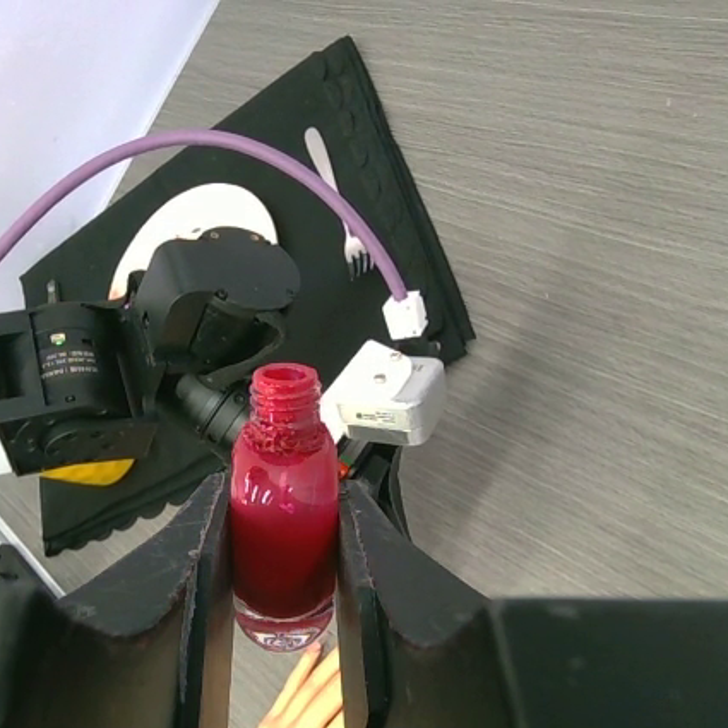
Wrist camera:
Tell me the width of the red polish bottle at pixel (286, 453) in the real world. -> Somewhere near 1.9 centimetres.
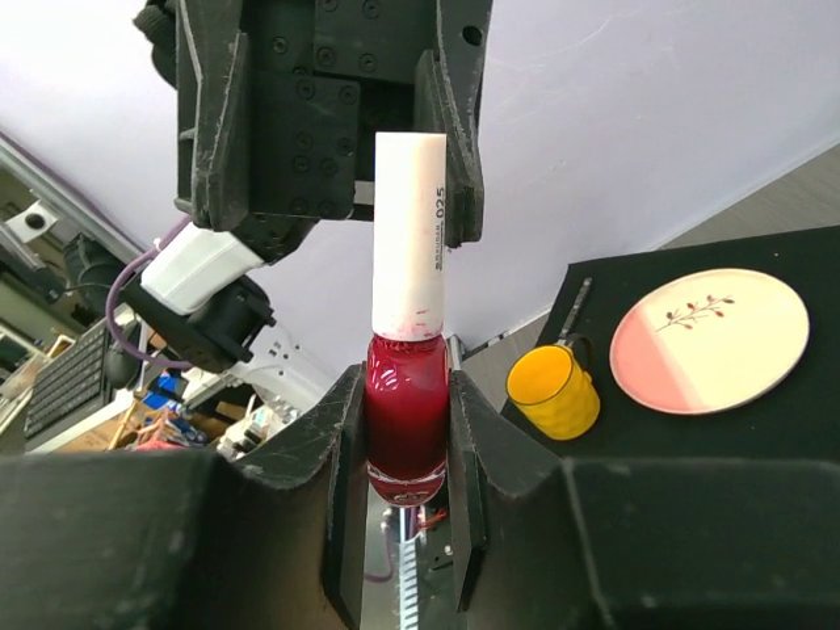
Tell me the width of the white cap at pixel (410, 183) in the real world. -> Somewhere near 1.5 centimetres.
